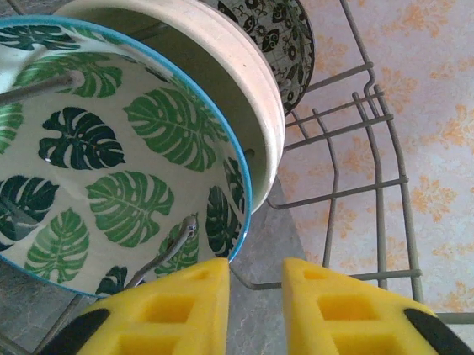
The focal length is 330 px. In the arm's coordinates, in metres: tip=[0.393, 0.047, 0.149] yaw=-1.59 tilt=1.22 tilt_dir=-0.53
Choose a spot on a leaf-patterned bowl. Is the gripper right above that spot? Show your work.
Leaf-patterned bowl: pixel (108, 153)
Spot straight below the gripper: (68, 294)
Gap right in the image ≈ -0.007 m, ignoring height (the point only appears right of the landing spot because of the viewpoint)
Gap up in the image ≈ 0.064 m
Image right, in the arm's axes = (cos(yaw), sin(yaw)) = (cos(-1.59), sin(-1.59)) = (-0.019, -1.000)
Image up, in the arm's axes = (-sin(yaw), cos(yaw)) = (1.000, -0.019)
Move = gap right * image right + gap up * image up = -0.007 * (-0.019, -1.000) + 0.064 * (1.000, -0.019) = (0.064, 0.006) m
New position = tip + move = (0.393, 0.047) + (0.064, 0.006) = (0.457, 0.053) m
Distance to move = sqrt(0.064^2 + 0.006^2) = 0.064 m
Lined up (within 0.02 m)? 0.064 >= 0.02, so no
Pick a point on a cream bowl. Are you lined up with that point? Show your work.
Cream bowl: pixel (226, 60)
Spot straight below the gripper: (68, 294)
Gap right in the image ≈ -0.023 m, ignoring height (the point only appears right of the landing spot because of the viewpoint)
Gap up in the image ≈ 0.060 m
Image right, in the arm's axes = (cos(yaw), sin(yaw)) = (cos(-1.59), sin(-1.59)) = (-0.019, -1.000)
Image up, in the arm's axes = (-sin(yaw), cos(yaw)) = (1.000, -0.019)
Move = gap right * image right + gap up * image up = -0.023 * (-0.019, -1.000) + 0.060 * (1.000, -0.019) = (0.060, 0.022) m
New position = tip + move = (0.393, 0.047) + (0.060, 0.022) = (0.453, 0.069) m
Distance to move = sqrt(0.060^2 + 0.022^2) = 0.064 m
Lined up (within 0.02 m)? 0.064 >= 0.02, so no
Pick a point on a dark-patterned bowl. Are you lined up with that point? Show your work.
Dark-patterned bowl: pixel (259, 2)
Spot straight below the gripper: (68, 294)
Gap right in the image ≈ 0.042 m
Gap up in the image ≈ 0.184 m
Image right, in the arm's axes = (cos(yaw), sin(yaw)) = (cos(-1.59), sin(-1.59)) = (-0.019, -1.000)
Image up, in the arm's axes = (-sin(yaw), cos(yaw)) = (1.000, -0.019)
Move = gap right * image right + gap up * image up = 0.042 * (-0.019, -1.000) + 0.184 * (1.000, -0.019) = (0.183, -0.045) m
New position = tip + move = (0.393, 0.047) + (0.183, -0.045) = (0.576, 0.002) m
Distance to move = sqrt(0.183^2 + (-0.045)^2) = 0.188 m
Lined up (within 0.02 m)? 0.188 >= 0.02, so no
